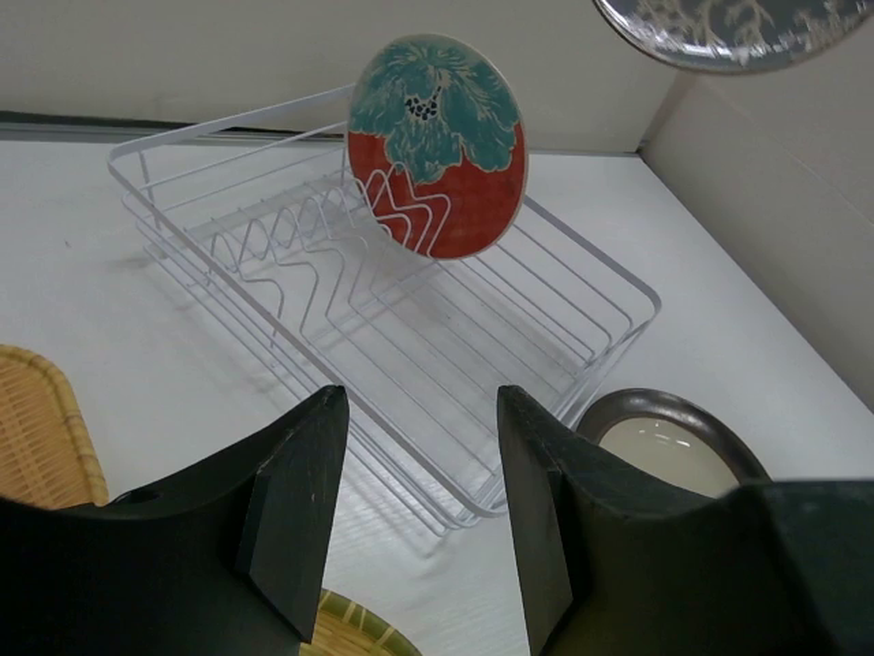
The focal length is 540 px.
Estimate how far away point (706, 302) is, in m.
0.739
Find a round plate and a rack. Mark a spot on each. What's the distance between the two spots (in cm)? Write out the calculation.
Round plate: at (434, 119), depth ≈ 50.1 cm
Rack: at (265, 228), depth ≈ 56.8 cm
Gap across the image ≈ 20.2 cm
Depth gap = 56.8 - 50.1 = 6.7 cm
Total distance = √(gap across the image² + depth gap²) = √(20.2² + 6.7²) = 21.3 cm
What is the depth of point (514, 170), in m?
0.475
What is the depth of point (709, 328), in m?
0.703
